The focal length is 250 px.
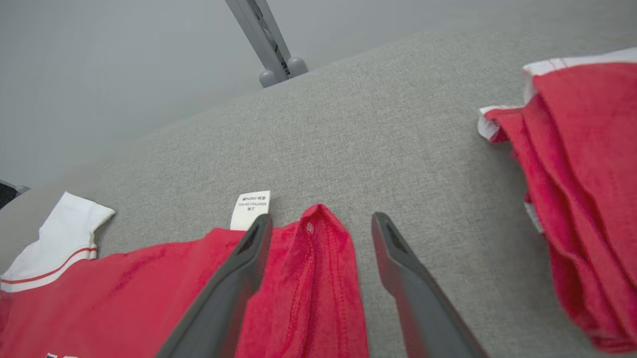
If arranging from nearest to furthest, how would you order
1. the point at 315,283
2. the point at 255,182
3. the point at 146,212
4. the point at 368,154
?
1. the point at 315,283
2. the point at 368,154
3. the point at 255,182
4. the point at 146,212

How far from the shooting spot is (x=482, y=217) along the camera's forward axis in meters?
0.146

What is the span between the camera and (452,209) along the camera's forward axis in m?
0.153

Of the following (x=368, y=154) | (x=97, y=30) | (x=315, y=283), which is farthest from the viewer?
(x=97, y=30)

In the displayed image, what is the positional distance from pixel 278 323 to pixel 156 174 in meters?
0.232

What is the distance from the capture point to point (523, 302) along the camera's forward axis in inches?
4.81

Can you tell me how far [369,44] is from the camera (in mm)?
524

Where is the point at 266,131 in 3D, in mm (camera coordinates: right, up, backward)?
(-53, 70, -250)

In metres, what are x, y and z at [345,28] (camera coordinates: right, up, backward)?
(0.057, 0.350, -0.496)

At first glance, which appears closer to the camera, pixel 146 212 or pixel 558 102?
pixel 558 102

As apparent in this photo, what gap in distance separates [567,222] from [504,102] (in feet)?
0.416

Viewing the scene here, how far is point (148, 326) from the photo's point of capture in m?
0.173

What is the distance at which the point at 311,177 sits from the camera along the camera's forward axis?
0.653 feet

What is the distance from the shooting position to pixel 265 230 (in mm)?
95

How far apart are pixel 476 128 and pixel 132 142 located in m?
0.439

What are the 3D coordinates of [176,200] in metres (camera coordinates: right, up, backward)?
(-0.139, -0.002, -0.239)

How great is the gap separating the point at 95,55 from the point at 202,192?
1.716 ft

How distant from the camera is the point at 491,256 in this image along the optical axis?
13.5 centimetres

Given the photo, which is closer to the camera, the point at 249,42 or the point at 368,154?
the point at 368,154

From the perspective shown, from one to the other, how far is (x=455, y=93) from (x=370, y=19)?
0.395m

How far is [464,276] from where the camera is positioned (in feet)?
0.443

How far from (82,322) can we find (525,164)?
1.056ft

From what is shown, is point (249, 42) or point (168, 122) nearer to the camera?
point (249, 42)
